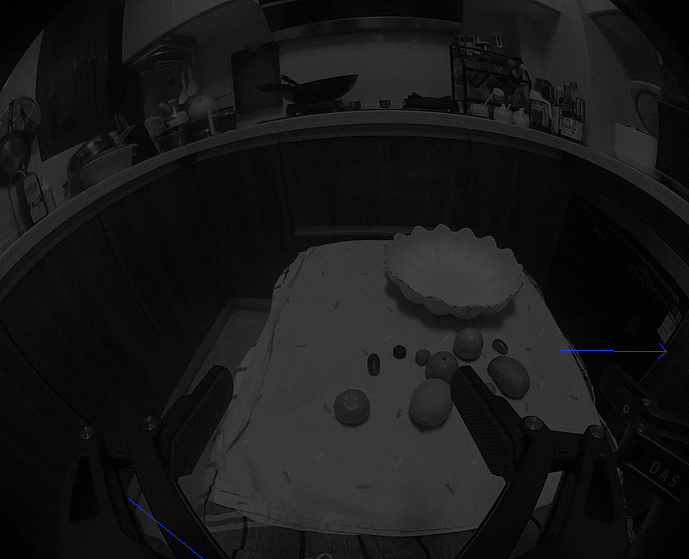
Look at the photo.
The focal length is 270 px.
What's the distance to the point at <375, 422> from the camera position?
Somewhere near 12.2 inches.
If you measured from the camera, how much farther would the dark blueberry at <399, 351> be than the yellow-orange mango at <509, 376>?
I'd say 3.5 inches.
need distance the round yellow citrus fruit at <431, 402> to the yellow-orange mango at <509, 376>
5.3 inches
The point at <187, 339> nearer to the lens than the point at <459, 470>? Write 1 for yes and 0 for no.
0
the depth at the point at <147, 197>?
Roughly 24.8 inches from the viewpoint.
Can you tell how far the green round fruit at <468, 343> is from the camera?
Close to 14.1 inches.
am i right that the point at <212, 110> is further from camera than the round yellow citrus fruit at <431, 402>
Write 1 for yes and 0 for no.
1
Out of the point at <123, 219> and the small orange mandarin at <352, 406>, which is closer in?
The closer one is the small orange mandarin at <352, 406>.
